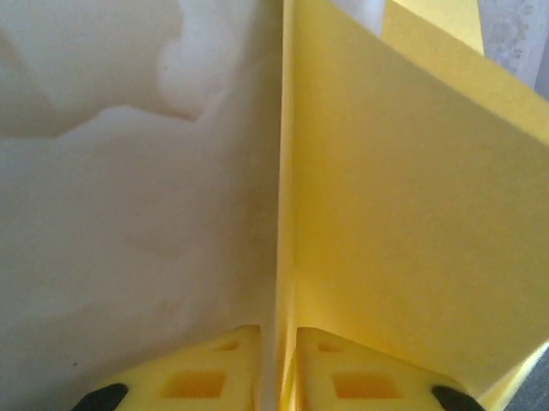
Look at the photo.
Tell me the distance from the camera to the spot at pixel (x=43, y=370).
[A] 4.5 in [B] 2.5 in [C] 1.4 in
B
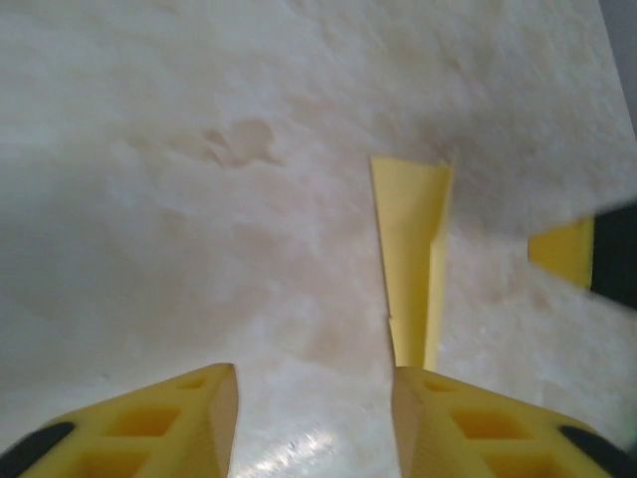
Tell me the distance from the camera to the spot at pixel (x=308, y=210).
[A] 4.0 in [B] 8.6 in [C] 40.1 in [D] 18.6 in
B
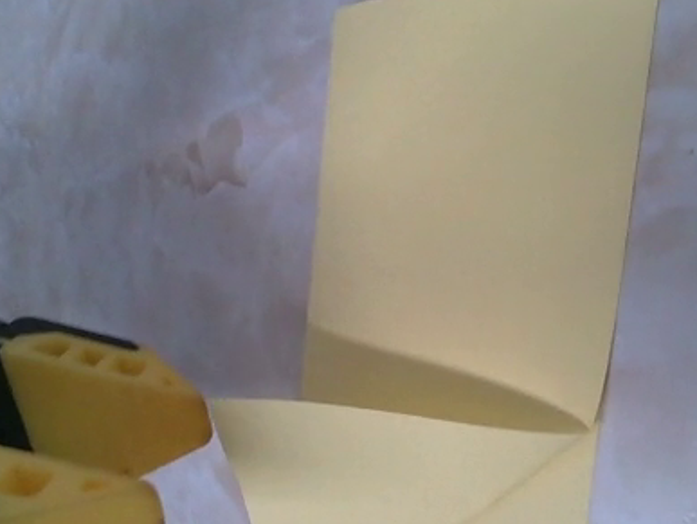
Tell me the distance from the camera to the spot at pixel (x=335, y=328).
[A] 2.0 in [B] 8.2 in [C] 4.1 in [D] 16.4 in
B
